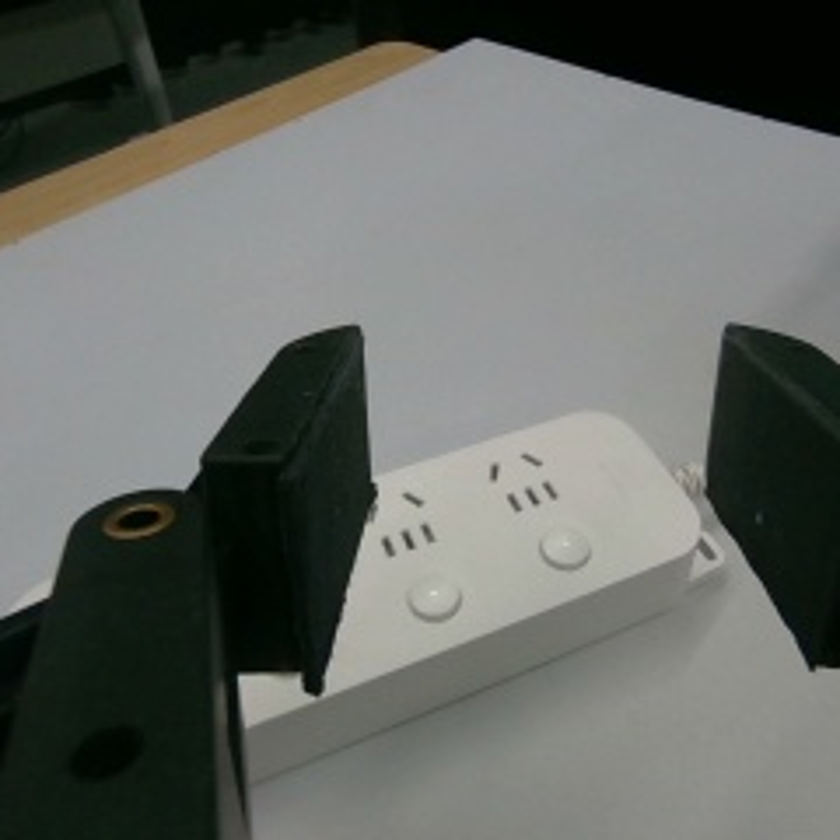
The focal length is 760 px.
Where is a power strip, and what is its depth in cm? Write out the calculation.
Location: (537, 544)
Edge pixels: (405, 470), (492, 680)
Size in pixels = sqrt((492 - 405)^2 + (680 - 470)^2) = 227 px
Physical size: about 7.2 cm
Depth = focal length * physical size / size in pixels = 760 * 7.2 / 227 = 24.1 cm
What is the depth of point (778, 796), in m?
0.209
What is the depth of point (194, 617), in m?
0.062
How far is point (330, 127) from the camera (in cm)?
51.0
